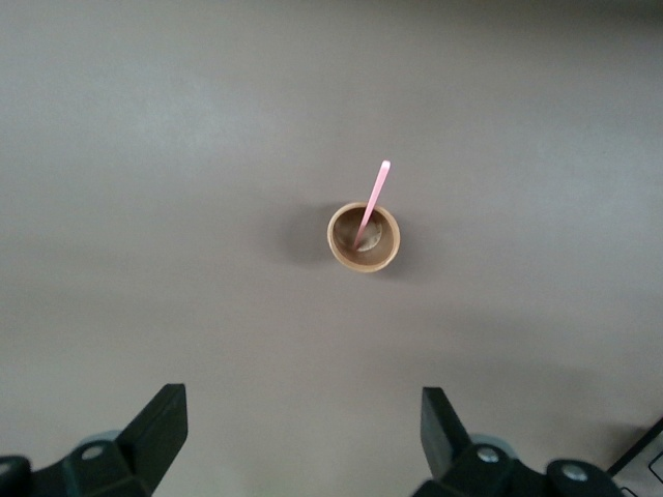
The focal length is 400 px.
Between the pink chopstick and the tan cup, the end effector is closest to the pink chopstick.
